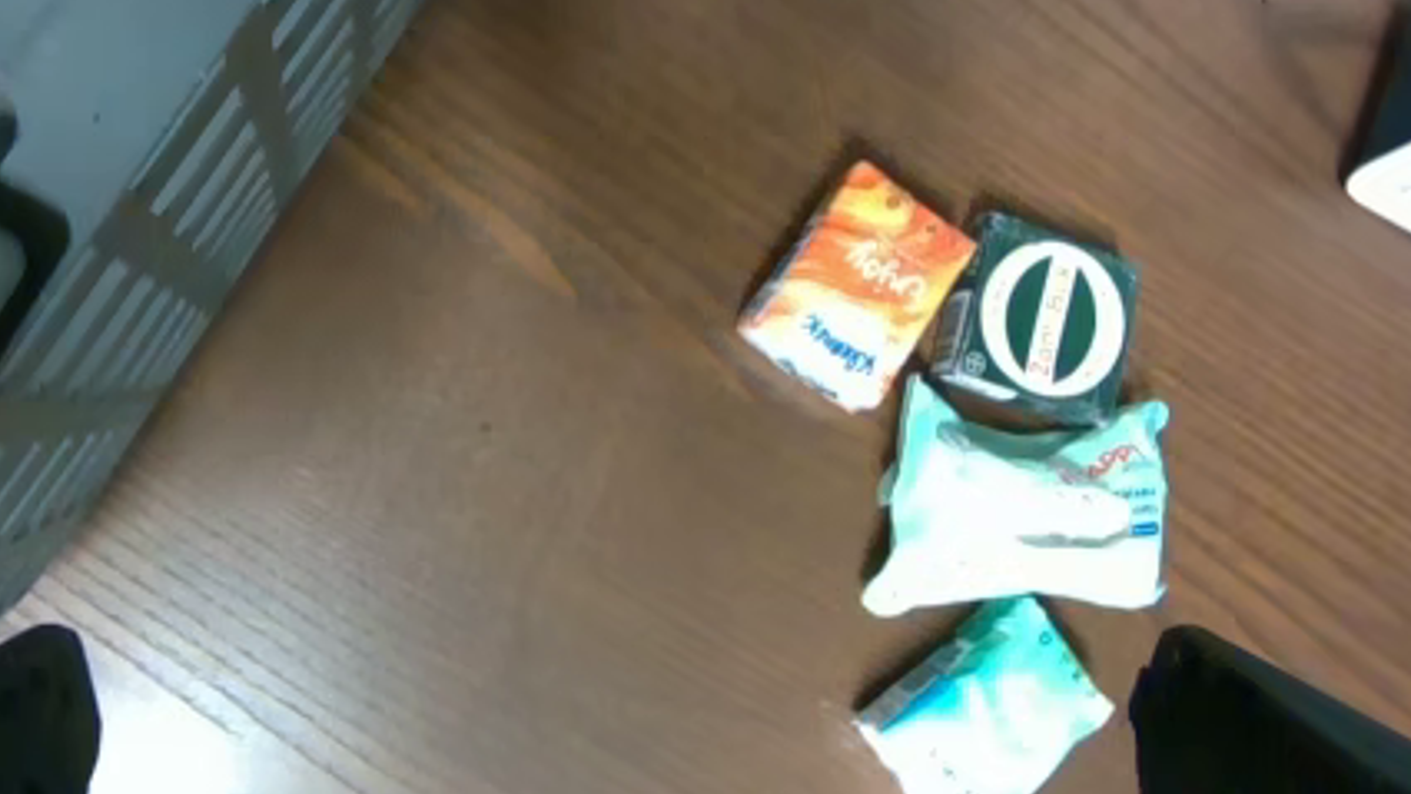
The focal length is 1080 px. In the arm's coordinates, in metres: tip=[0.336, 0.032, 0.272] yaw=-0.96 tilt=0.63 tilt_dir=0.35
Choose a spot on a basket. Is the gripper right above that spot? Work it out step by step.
Basket: pixel (34, 111)
Spot straight below the gripper: (445, 531)
Offset right in the image ~ -0.054 m
Offset up in the image ~ 0.054 m
Image right, in the arm's axes = (cos(yaw), sin(yaw)) = (cos(-0.96), sin(-0.96)) = (0.574, -0.819)
Image up, in the arm's axes = (-sin(yaw), cos(yaw)) = (0.819, 0.574)
Move = offset right * image right + offset up * image up = -0.054 * (0.574, -0.819) + 0.054 * (0.819, 0.574) = (0.013, 0.075) m
New position = tip + move = (0.336, 0.032) + (0.013, 0.075) = (0.349, 0.107) m
Length of the move = sqrt(0.013**2 + 0.075**2) = 0.076 m
Lined up (within 0.02 m)? 0.076 >= 0.02, so no
